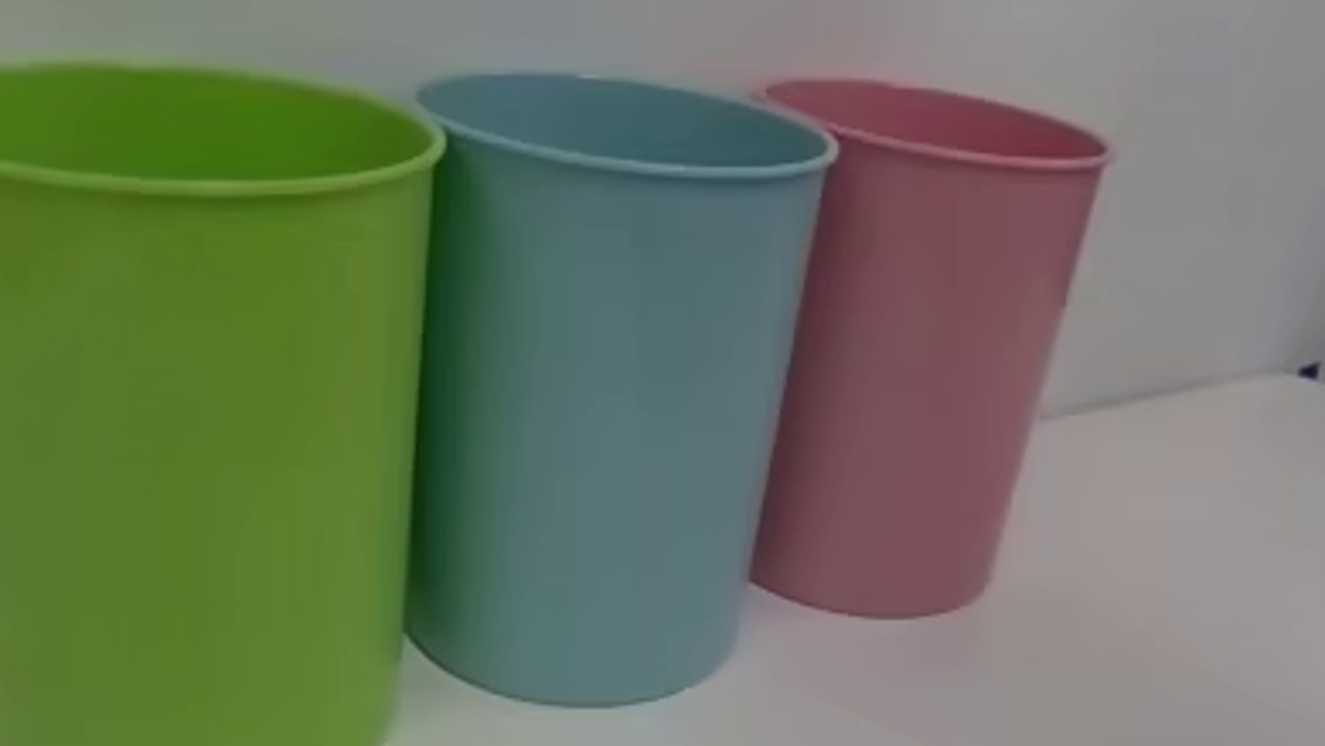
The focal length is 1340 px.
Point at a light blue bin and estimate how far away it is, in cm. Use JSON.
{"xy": [611, 321], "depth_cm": 46.9}
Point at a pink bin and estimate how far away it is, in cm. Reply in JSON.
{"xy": [941, 270], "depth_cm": 57.0}
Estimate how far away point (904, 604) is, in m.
0.64
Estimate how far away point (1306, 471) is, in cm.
88.7
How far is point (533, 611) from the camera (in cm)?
52.2
